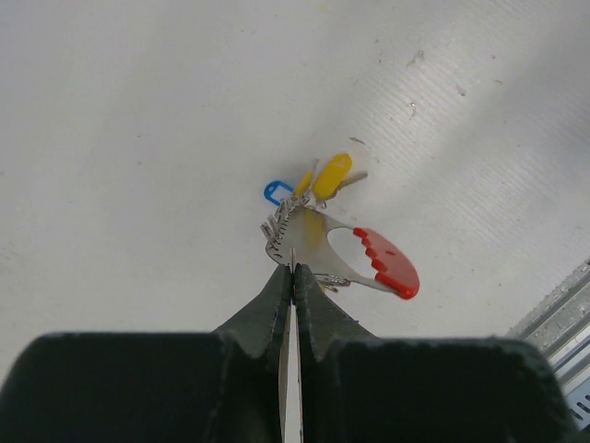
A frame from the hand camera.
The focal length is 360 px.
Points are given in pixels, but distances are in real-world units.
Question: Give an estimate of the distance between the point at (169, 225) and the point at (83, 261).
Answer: As the crow flies, the point at (169, 225) to the point at (83, 261) is 118 millimeters.

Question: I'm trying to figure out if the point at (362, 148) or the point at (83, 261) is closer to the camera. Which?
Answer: Comparing the point at (362, 148) with the point at (83, 261), the nearer to the camera is the point at (362, 148).

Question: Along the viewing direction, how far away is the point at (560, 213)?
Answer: The point at (560, 213) has a depth from the camera of 320 millimeters.

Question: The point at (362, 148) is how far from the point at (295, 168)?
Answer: Taking depth into account, the point at (295, 168) and the point at (362, 148) are 66 millimeters apart.

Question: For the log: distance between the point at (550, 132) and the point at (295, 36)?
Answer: As the crow flies, the point at (550, 132) to the point at (295, 36) is 237 millimeters.

